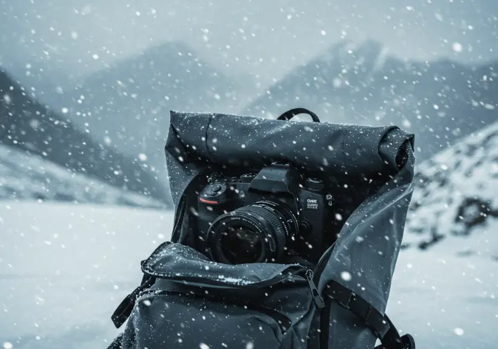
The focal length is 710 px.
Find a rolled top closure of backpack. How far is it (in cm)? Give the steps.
Position in the image: (286, 144)
Edges: (169, 136), (410, 152)
Size in the image = √((410 − 169)² + (152 − 136)²) = 242 px
Actual size ≈ 26.0 cm
Distance = focal length × actual size / size in the image = 710 × 26.0 / 242 = 76.3 cm
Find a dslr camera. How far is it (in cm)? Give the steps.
Position in the image: (265, 217)
Edges: (197, 219), (334, 212)
Size in the image = √((334 − 197)² + (219 − 212)²) = 137 px
Actual size ≈ 14.3 cm
Distance = focal length × actual size / size in the image = 710 × 14.3 / 137 = 74.1 cm
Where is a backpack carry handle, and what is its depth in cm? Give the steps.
Position in the image: (298, 112)
Edges: (277, 118), (317, 115)
Size in the image = √((317 − 277)² + (118 − 115)²) = 40 px
Actual size ≈ 4.8 cm
Distance = focal length × actual size / size in the image = 710 × 4.8 / 40 = 85.2 cm
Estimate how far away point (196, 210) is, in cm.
80.9
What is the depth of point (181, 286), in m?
0.668
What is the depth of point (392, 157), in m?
0.698
